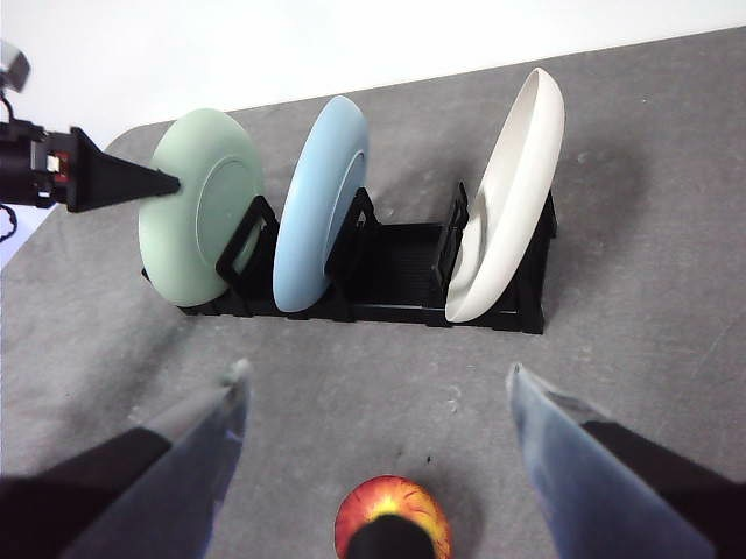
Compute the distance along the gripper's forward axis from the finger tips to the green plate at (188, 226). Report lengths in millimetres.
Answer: Approx. 347 millimetres
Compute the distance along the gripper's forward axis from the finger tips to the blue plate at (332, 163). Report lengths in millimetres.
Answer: Approx. 288 millimetres
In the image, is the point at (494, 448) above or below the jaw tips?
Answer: Below
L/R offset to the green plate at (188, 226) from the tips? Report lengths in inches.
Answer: 6.9 inches left
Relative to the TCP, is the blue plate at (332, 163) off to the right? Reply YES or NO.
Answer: NO
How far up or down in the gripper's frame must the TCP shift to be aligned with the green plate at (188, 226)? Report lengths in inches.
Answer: 2.2 inches down
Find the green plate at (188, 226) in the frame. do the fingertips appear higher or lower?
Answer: Lower
